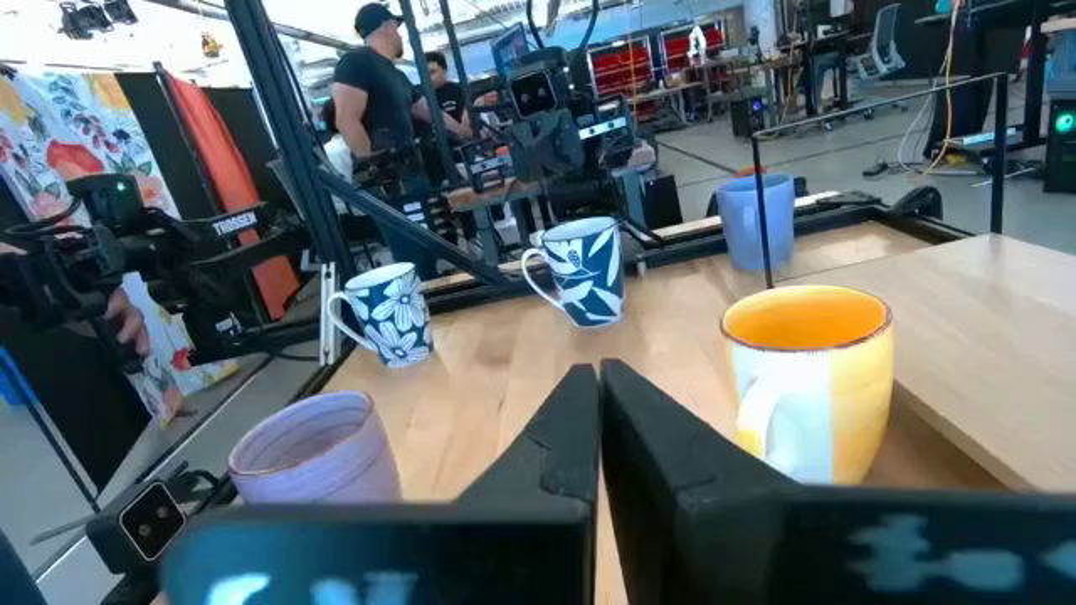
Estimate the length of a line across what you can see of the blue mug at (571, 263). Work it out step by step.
Actual span ~ 12.0 cm
Edges: (568, 223), (577, 325)
Apparent span = sqrt((577 - 568)**2 + (325 - 223)**2) = 102 px
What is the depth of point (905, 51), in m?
4.303
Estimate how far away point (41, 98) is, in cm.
256.0
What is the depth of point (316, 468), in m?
0.288
